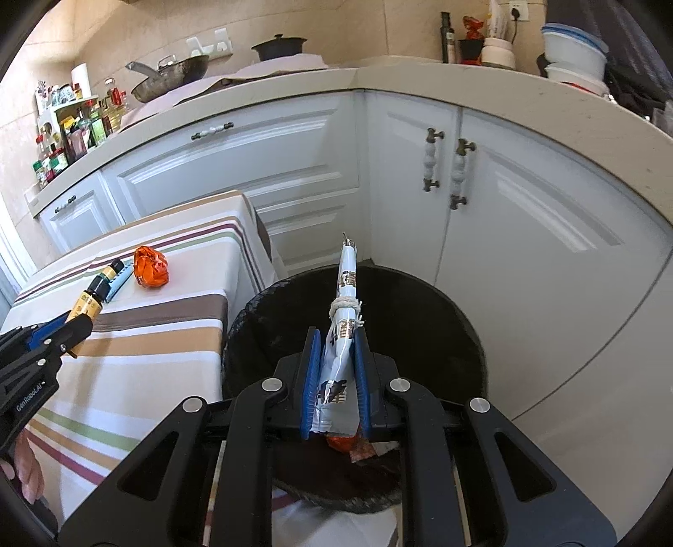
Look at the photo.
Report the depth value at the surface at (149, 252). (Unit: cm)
about 23 cm
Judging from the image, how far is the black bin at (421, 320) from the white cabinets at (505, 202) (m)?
about 0.20 m
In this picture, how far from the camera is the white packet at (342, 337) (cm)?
about 11 cm
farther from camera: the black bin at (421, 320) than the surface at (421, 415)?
yep
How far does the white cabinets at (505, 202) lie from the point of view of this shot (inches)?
about 11 in
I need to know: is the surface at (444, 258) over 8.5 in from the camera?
yep
